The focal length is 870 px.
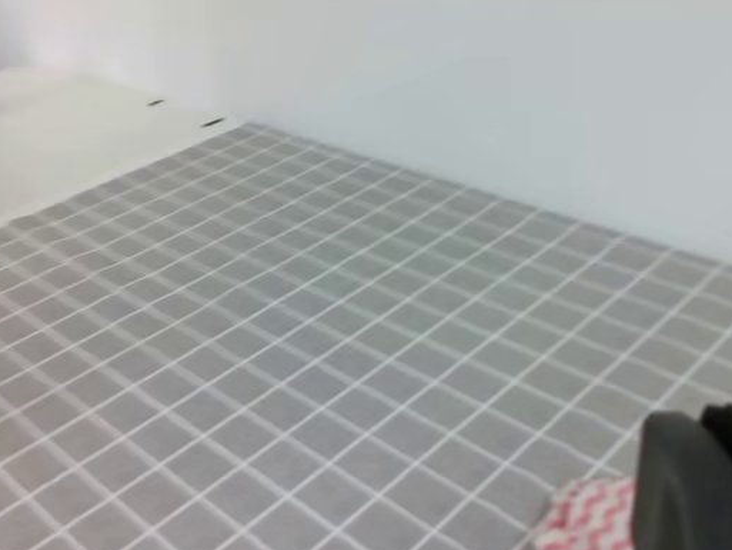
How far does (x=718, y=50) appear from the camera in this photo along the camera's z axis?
683mm

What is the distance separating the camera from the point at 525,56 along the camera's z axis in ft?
2.627

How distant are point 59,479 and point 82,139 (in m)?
0.627

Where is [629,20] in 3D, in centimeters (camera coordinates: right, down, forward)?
(21.5, -20.7, 72.0)

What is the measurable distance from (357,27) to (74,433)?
0.515m

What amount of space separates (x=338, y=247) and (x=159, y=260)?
0.573ft

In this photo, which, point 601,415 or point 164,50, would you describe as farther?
point 164,50

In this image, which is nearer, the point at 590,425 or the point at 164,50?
the point at 590,425

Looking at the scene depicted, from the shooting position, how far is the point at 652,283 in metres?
0.741

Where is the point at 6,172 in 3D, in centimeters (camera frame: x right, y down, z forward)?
(-43.1, -12.3, 104.9)

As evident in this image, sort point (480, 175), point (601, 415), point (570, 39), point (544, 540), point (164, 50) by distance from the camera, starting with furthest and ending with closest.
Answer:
point (164, 50), point (480, 175), point (570, 39), point (601, 415), point (544, 540)

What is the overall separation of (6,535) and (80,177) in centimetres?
54.9

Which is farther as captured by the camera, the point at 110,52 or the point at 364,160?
the point at 110,52

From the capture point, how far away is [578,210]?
842 millimetres

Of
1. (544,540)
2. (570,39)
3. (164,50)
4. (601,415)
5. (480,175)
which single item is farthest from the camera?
(164,50)

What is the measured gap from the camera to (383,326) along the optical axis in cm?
71.9

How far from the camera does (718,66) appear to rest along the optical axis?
2.258ft

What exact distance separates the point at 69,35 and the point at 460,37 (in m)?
0.732

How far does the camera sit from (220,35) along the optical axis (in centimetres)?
107.7

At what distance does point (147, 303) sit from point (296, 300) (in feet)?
0.441

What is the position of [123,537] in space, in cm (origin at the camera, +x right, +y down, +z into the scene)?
(-15.3, 16.6, 54.5)

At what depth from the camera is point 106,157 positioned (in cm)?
106.0

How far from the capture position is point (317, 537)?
0.533 meters
